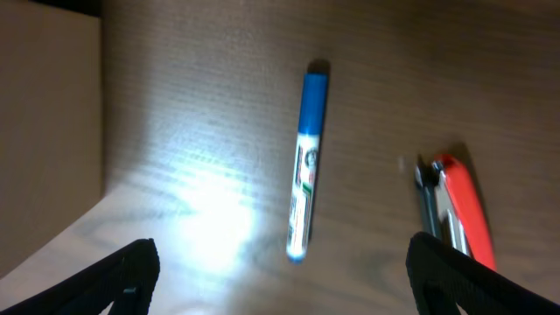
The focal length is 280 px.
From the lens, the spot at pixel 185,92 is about 0.19 meters away.
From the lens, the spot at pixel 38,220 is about 0.15 meters away.
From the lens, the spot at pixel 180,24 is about 0.18 meters away.
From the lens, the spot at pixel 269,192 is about 0.21 meters away.
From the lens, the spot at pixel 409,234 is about 0.22 meters away.
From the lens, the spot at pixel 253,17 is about 0.17 meters away.
